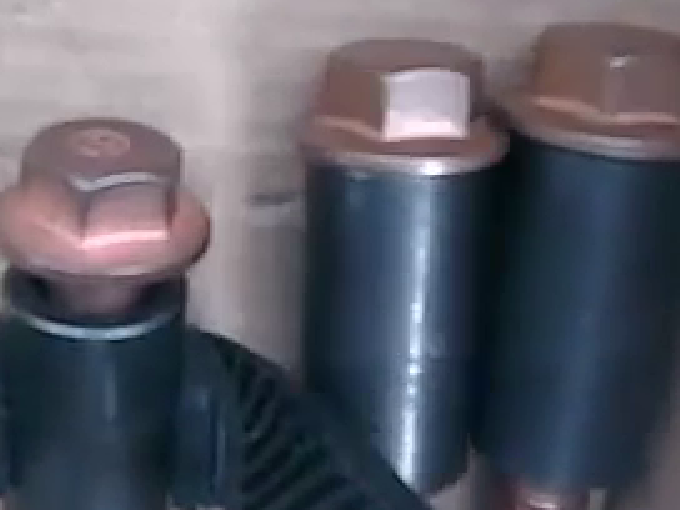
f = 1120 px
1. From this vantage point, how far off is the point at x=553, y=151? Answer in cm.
11.4 cm.
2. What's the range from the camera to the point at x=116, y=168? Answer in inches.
4.1 in.
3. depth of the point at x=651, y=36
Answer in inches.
4.6 in.
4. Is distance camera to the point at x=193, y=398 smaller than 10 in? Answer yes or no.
Yes.
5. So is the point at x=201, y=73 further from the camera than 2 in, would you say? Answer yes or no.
Yes.
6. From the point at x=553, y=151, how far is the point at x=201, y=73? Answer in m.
0.040 m.
